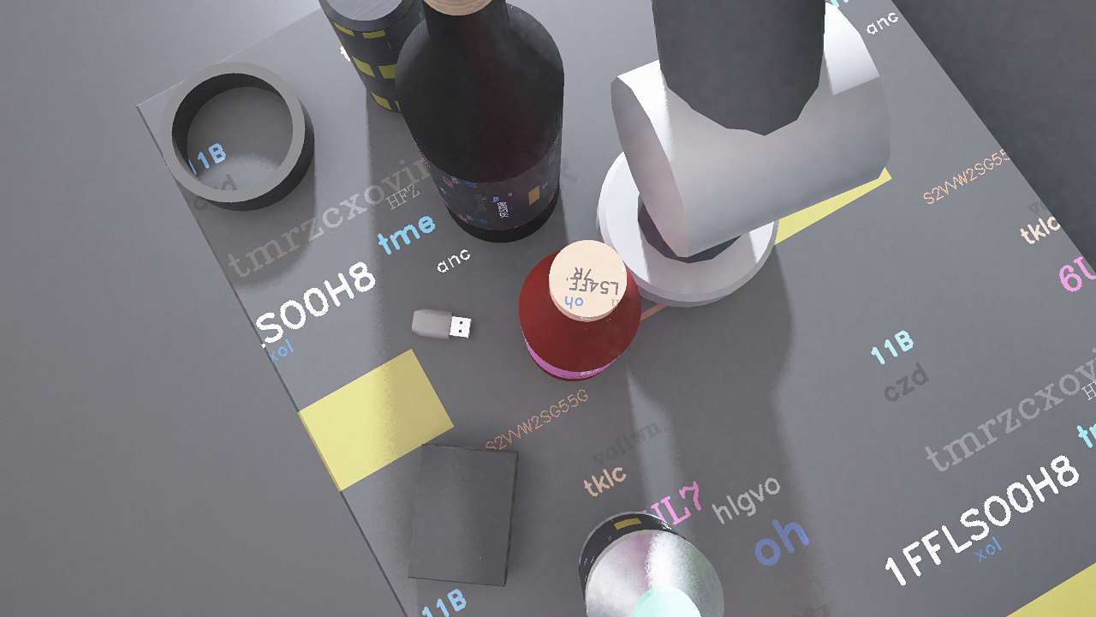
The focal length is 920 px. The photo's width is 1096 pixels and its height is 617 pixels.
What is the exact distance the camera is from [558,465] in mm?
574

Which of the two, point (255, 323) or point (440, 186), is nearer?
point (440, 186)

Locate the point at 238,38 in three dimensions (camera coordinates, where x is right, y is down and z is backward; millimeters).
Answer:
(-476, -415, -1411)

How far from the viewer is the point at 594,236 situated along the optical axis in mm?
591

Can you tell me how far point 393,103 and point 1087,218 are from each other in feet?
1.32

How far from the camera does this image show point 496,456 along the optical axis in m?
0.54

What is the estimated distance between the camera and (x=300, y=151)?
1.881 ft

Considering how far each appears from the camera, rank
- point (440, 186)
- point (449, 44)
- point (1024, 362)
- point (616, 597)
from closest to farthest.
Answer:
1. point (449, 44)
2. point (616, 597)
3. point (440, 186)
4. point (1024, 362)

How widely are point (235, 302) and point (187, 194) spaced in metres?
0.80

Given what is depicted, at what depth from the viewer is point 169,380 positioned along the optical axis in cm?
134.7

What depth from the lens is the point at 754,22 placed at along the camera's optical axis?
321 mm

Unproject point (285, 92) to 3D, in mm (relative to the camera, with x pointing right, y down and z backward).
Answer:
(-165, -136, -578)

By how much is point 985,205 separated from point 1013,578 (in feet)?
0.77

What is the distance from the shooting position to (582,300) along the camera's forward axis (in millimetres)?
353

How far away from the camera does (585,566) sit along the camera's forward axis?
1.660 feet

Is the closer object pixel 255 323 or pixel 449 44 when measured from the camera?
pixel 449 44

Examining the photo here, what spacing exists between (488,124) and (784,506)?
322mm

